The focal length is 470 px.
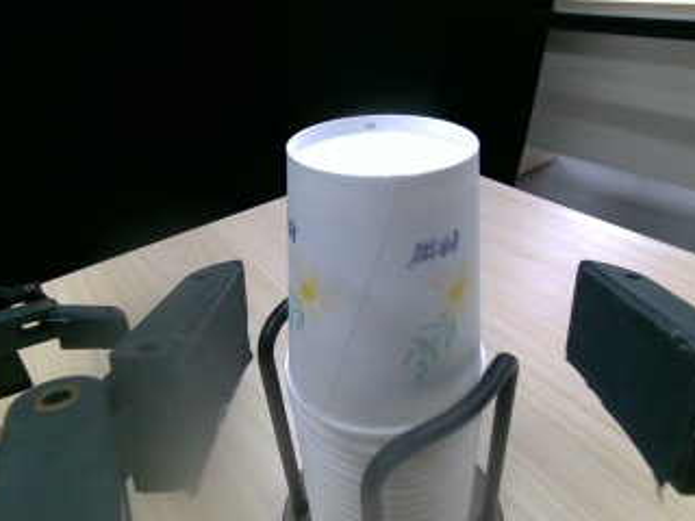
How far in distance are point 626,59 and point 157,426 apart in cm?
161.8

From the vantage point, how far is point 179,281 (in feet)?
1.423

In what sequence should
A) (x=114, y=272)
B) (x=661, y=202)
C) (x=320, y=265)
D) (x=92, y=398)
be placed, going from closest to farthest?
1. (x=92, y=398)
2. (x=320, y=265)
3. (x=114, y=272)
4. (x=661, y=202)

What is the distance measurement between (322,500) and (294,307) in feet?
0.269

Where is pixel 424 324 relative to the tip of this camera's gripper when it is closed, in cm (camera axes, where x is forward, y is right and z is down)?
(1.7, 0.8, 1.1)

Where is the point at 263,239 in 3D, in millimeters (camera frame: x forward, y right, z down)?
(481, -84, -21)

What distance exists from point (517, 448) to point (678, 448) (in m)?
0.214

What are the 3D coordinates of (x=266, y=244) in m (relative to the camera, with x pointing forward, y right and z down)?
(0.475, -0.081, -0.016)

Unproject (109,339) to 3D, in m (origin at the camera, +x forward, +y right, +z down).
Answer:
(0.242, -0.119, 0.040)

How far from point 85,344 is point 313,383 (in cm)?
15.6

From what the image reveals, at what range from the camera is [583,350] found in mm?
97

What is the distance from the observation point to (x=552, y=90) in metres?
1.530

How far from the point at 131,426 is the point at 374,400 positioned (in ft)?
0.267

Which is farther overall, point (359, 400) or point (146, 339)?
point (359, 400)

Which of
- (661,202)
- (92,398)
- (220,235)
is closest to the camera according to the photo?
(92,398)

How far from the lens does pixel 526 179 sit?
1.972m

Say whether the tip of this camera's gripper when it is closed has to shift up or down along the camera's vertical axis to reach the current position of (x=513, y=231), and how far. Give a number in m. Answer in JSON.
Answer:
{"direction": "up", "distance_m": 0.035}

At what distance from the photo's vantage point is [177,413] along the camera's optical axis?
0.070m

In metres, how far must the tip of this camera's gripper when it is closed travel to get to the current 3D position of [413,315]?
0.017

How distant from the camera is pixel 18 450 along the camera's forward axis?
0.178ft

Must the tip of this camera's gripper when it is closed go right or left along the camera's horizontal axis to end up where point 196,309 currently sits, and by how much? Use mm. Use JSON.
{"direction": "left", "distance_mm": 39}

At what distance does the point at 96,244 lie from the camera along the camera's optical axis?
0.777 meters

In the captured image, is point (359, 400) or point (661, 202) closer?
point (359, 400)

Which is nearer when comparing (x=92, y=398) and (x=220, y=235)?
(x=92, y=398)

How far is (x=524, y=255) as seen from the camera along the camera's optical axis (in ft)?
1.383

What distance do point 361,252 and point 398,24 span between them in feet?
3.175

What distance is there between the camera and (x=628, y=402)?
0.082m
